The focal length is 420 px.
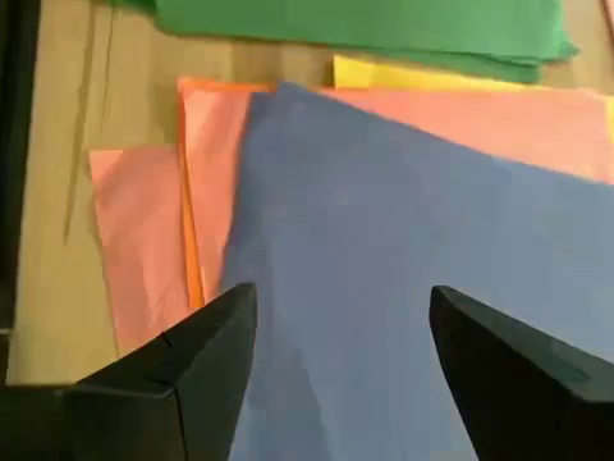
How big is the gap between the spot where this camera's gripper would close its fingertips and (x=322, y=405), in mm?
112

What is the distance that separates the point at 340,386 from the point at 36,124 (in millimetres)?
190

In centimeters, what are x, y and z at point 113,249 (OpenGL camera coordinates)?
(-8.8, -0.8, -18.9)

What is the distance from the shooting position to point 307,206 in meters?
0.22

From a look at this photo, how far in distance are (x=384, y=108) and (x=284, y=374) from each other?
6.41 inches

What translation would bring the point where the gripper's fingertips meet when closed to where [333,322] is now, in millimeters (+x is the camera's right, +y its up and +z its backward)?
(3, -27, -102)

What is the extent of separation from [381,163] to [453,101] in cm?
7.3

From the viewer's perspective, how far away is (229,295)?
0.317ft

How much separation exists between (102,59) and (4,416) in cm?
21.4

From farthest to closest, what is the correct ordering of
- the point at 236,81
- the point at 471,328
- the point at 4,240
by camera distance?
1. the point at 236,81
2. the point at 4,240
3. the point at 471,328

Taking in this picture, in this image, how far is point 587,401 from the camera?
55 mm

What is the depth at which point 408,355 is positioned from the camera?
0.716 feet

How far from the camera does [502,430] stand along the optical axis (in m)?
0.07

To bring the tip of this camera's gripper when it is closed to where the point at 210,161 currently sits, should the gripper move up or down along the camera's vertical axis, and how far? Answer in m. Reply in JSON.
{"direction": "up", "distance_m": 0.054}

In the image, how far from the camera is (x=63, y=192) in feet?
0.62

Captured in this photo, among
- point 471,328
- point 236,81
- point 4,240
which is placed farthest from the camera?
point 236,81

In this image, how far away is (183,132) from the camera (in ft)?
0.69

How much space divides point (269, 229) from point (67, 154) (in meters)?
0.10

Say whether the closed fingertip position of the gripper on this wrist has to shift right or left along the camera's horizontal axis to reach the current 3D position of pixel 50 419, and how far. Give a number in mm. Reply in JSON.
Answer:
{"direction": "left", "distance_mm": 32}

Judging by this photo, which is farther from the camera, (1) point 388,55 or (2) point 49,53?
(1) point 388,55

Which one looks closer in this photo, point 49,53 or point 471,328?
point 471,328

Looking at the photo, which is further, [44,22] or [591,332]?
[591,332]

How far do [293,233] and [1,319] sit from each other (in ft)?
0.43

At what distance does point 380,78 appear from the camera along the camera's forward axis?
0.26 m

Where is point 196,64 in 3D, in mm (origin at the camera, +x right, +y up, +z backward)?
(-59, 88, -221)

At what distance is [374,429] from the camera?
204 millimetres

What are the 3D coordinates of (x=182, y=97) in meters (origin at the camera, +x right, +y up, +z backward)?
(-0.065, 0.069, -0.215)
